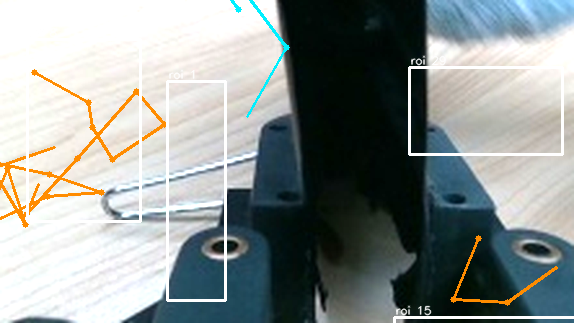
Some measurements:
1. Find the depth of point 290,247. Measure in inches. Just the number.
3.2
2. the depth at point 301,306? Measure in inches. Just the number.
3.3
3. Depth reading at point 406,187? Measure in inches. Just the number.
2.9
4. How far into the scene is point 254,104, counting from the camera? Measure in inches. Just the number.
10.0
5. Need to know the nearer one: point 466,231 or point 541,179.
point 466,231
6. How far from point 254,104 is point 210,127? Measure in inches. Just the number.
1.1
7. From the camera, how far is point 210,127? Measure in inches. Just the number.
9.4
